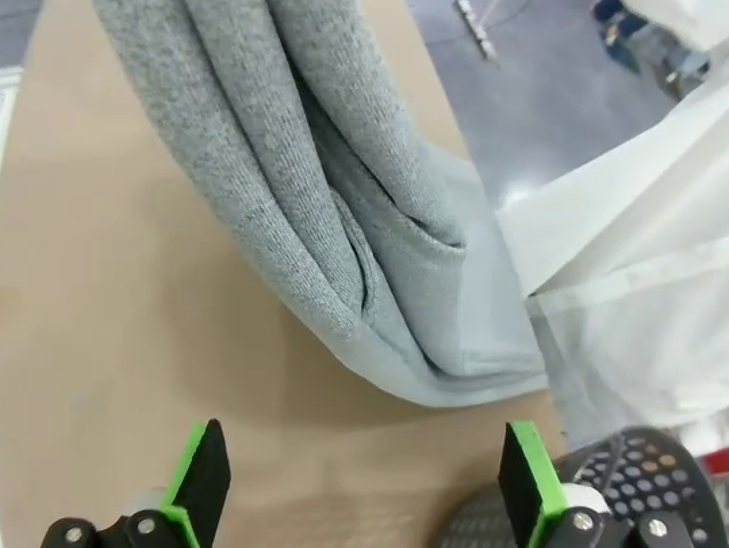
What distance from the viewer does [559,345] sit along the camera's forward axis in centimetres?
59.6

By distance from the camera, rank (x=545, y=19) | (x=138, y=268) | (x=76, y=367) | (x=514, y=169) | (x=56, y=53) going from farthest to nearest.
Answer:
1. (x=545, y=19)
2. (x=514, y=169)
3. (x=56, y=53)
4. (x=138, y=268)
5. (x=76, y=367)

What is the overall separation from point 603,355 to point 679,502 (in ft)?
0.814

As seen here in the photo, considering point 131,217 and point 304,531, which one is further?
point 131,217

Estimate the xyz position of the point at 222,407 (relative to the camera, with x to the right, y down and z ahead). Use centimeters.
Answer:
(-12.8, 11.9, 41.5)

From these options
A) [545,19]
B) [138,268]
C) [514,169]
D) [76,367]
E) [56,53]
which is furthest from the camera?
[545,19]

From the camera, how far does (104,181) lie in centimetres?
46.5

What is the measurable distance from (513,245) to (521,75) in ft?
6.562

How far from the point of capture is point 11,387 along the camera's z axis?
35.6 centimetres

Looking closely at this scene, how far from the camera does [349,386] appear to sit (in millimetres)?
461

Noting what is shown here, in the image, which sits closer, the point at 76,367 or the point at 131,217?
the point at 76,367

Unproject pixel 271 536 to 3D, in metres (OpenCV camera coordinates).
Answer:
(-0.083, 0.228, 0.381)

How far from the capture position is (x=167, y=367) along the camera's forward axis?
0.414 m

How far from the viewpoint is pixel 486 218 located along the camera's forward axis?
593 millimetres

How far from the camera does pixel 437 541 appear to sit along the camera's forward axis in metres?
0.402

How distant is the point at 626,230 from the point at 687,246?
0.073m

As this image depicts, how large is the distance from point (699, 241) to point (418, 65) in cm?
46.4

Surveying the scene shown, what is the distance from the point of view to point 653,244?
1.524 feet

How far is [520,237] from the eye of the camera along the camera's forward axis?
58.5 centimetres

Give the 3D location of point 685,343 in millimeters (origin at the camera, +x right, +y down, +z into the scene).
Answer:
(358, 73, 463)

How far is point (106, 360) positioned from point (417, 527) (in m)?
0.330

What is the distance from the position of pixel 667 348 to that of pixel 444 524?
0.317 metres

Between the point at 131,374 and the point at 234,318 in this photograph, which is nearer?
the point at 131,374
